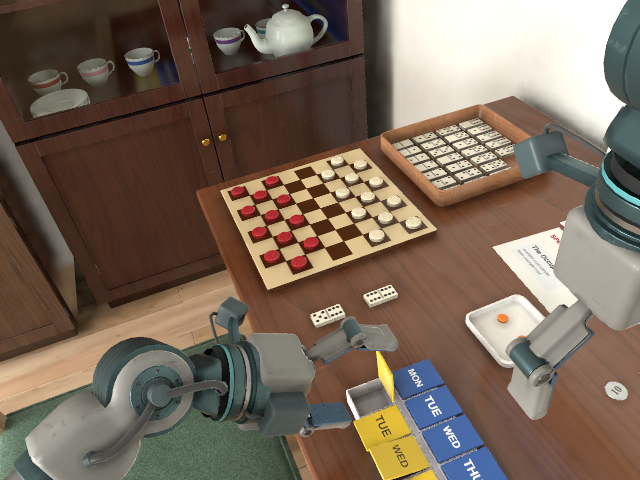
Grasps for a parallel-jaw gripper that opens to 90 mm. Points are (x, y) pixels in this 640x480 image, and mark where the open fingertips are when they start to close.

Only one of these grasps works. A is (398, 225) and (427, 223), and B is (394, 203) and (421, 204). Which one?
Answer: A

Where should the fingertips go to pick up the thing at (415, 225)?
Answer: [[399, 224], [427, 225]]

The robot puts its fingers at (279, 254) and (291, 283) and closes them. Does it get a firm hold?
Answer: No

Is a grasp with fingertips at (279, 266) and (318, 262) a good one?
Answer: No

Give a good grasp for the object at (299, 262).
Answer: [[286, 275], [311, 253]]

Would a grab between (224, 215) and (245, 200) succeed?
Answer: No

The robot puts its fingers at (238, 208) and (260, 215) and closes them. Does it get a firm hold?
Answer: Yes

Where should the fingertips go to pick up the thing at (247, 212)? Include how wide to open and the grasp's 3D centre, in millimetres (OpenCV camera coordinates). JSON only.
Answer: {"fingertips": [[238, 220], [258, 205]], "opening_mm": 49, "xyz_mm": [-121, -46, 914]}

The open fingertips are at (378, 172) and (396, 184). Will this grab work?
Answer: No

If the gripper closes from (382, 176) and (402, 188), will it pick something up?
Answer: No

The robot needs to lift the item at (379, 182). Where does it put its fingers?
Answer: [[365, 177], [388, 189]]

